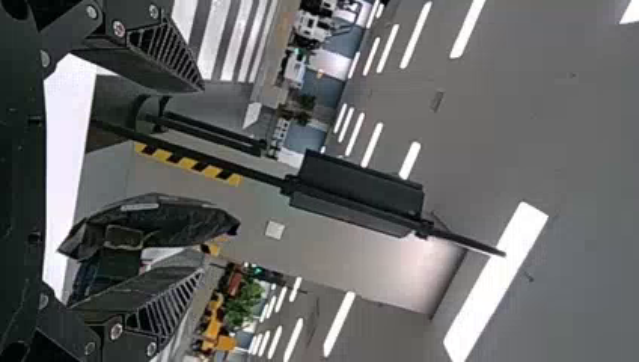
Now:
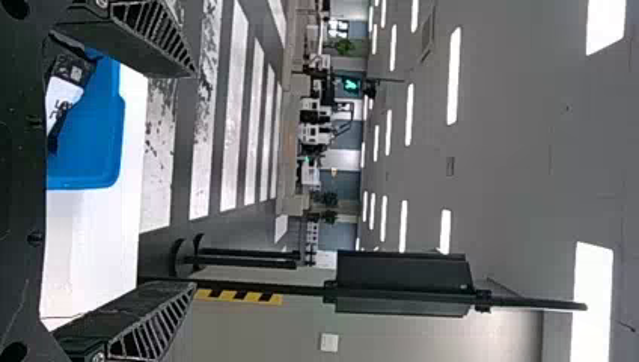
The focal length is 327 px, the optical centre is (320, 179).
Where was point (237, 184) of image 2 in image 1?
[217, 55]
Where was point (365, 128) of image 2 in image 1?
[365, 37]
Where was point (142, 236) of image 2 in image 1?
[101, 78]
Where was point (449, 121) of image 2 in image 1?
[453, 54]
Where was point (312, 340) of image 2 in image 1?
[260, 224]
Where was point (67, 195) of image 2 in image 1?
out of view
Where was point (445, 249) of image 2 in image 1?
[404, 177]
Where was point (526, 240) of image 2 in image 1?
[479, 189]
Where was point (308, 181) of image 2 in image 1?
[291, 76]
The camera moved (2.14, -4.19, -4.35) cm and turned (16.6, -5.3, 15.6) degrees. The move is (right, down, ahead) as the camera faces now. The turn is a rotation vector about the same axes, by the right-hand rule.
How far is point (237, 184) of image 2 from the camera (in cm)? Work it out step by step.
Same point in image 1: (217, 55)
Lens distortion: small
Without the rotation = (217, 55) rotated by (-16.6, 5.3, -15.6) degrees = (239, 181)
Parallax in y = 181 - 184 = -3 px, too small to triangulate
Estimated depth ≈ 360.5 cm
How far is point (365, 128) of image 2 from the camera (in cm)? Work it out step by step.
Same point in image 1: (365, 37)
Lens distortion: small
Without the rotation = (365, 37) rotated by (-16.6, 5.3, -15.6) degrees = (366, 127)
Parallax in x = 366 - 365 = 1 px, too small to triangulate
Estimated depth ≈ 1056.3 cm
